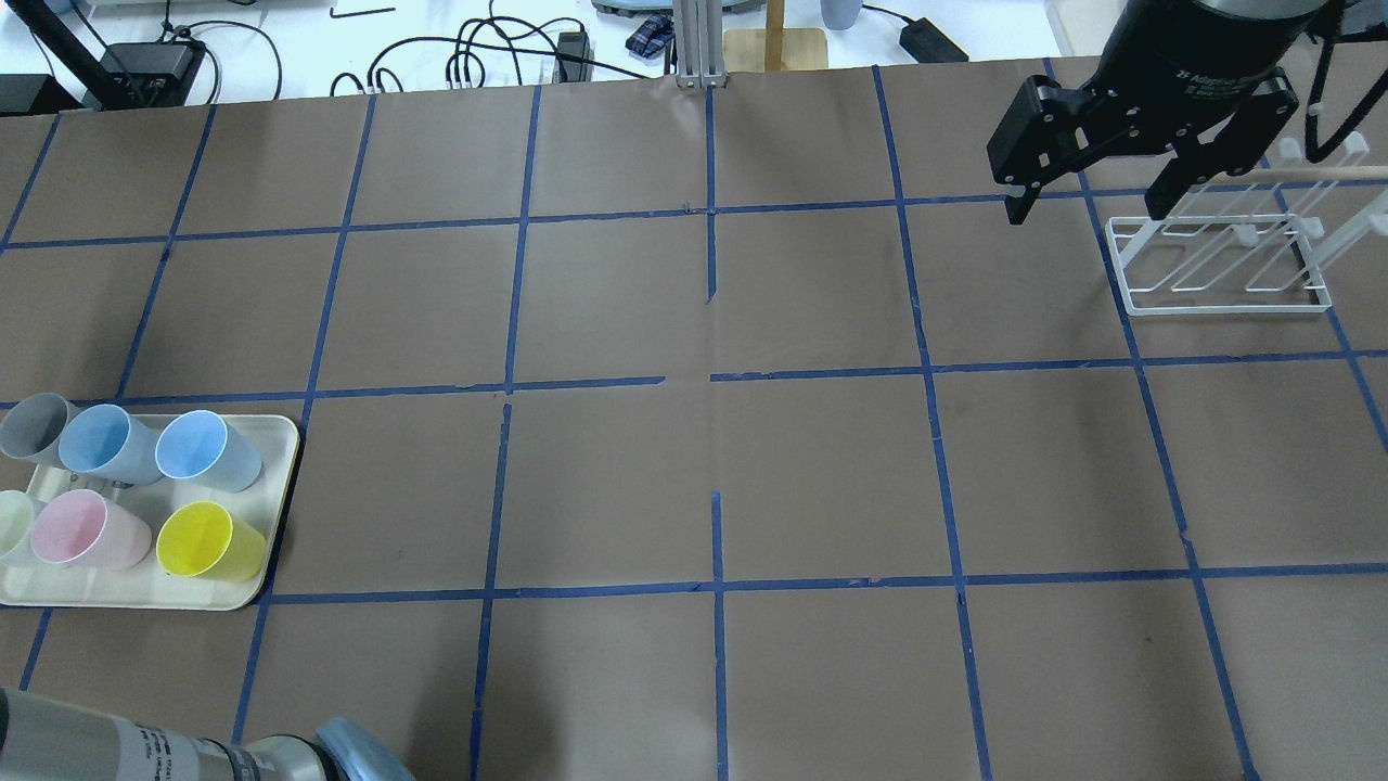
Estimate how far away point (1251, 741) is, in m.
0.704
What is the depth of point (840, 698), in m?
0.736
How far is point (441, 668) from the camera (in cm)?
76.8
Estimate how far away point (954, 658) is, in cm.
74.3
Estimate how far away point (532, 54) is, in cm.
121.8
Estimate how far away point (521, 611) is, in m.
0.783
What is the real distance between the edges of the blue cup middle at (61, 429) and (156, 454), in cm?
10.9
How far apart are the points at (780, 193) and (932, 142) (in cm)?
21.6
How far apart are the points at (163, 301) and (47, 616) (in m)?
0.397
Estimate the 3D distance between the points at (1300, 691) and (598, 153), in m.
0.986
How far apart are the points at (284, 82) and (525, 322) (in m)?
0.687
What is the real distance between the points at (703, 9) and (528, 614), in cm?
75.1
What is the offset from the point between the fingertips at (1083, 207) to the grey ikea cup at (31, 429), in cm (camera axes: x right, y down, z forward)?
-99.6, 16.3, 34.7
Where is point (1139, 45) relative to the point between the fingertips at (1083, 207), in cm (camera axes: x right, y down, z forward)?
-3.9, -4.8, -13.0
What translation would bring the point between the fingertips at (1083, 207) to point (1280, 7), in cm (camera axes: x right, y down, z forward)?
-0.7, -4.2, -17.7
